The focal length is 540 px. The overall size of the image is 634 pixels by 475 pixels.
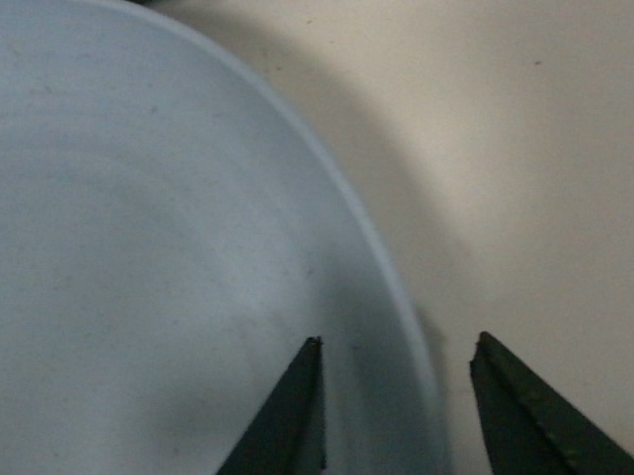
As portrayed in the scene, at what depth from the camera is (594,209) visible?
0.114 m

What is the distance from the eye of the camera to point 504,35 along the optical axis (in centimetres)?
12.7

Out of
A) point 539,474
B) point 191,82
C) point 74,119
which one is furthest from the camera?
point 74,119

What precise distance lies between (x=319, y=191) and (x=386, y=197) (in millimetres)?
27

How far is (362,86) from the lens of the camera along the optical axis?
13.2 centimetres

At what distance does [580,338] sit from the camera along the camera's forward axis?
4.31 inches

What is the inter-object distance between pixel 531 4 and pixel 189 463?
13.2 centimetres

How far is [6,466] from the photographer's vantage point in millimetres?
124

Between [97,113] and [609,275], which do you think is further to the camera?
[97,113]

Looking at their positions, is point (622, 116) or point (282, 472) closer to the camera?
point (282, 472)

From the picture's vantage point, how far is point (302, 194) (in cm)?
10.7

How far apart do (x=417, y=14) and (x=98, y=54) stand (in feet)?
0.258

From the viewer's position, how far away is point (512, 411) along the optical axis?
0.253 feet

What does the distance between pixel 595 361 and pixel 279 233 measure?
7.0cm

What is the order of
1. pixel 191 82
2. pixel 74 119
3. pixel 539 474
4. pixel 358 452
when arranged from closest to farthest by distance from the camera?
pixel 539 474
pixel 358 452
pixel 191 82
pixel 74 119

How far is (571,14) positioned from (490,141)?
0.038m

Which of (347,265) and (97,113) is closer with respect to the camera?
(347,265)

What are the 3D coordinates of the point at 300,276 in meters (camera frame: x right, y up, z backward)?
(-0.003, -0.008, -0.112)

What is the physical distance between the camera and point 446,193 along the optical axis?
122 mm

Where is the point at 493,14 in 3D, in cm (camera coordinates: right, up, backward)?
(4.3, 5.5, -12.9)

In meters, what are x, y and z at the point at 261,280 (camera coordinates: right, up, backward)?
(-0.012, -0.009, -0.118)

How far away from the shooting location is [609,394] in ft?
0.348
